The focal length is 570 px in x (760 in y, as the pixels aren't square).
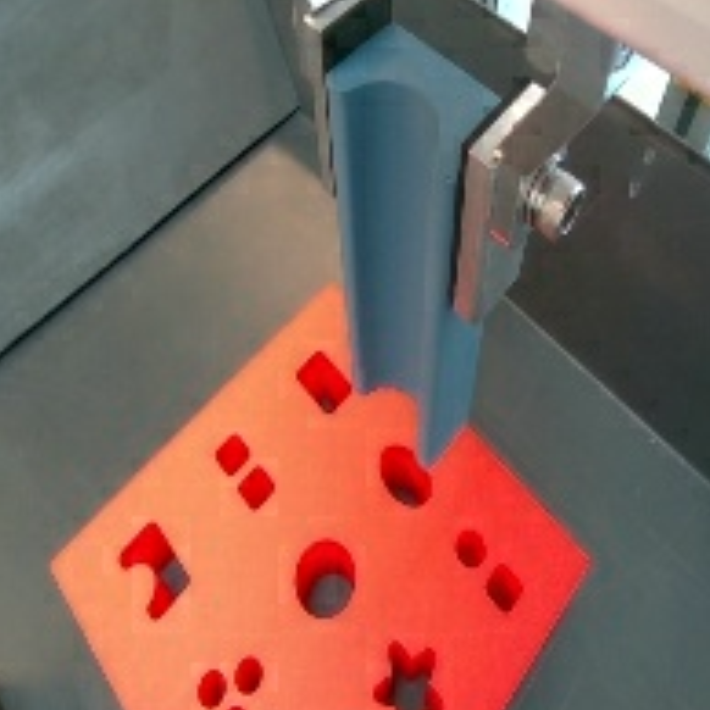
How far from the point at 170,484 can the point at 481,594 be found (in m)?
0.196

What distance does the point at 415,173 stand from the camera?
0.136m

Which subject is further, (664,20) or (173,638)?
(173,638)

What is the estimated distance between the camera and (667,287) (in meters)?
0.348

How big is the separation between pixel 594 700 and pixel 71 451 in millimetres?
381

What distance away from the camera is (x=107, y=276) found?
0.498 m

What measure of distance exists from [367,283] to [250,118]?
0.433m

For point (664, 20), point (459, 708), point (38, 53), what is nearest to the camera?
point (664, 20)

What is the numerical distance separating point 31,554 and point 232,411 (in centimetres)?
15.8

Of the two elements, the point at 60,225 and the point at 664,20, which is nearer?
the point at 664,20

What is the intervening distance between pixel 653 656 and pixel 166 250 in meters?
0.442

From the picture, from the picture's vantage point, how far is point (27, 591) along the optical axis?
38.9cm

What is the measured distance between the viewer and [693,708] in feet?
1.120

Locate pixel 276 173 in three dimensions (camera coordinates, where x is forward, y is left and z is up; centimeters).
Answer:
(54.4, 7.4, 12.9)

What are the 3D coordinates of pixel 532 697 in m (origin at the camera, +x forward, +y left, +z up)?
(0.350, -0.110, -0.159)

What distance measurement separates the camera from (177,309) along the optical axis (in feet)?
1.578

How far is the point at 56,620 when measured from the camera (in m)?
0.380

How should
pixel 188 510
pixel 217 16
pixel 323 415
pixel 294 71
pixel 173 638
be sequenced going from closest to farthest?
pixel 173 638 < pixel 188 510 < pixel 323 415 < pixel 217 16 < pixel 294 71

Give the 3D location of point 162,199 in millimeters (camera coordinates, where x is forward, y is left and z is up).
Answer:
(518, 171, 105)

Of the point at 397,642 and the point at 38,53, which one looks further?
the point at 38,53

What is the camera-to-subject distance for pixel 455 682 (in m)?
0.309

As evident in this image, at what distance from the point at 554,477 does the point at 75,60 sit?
0.460 m

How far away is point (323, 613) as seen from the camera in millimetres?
361
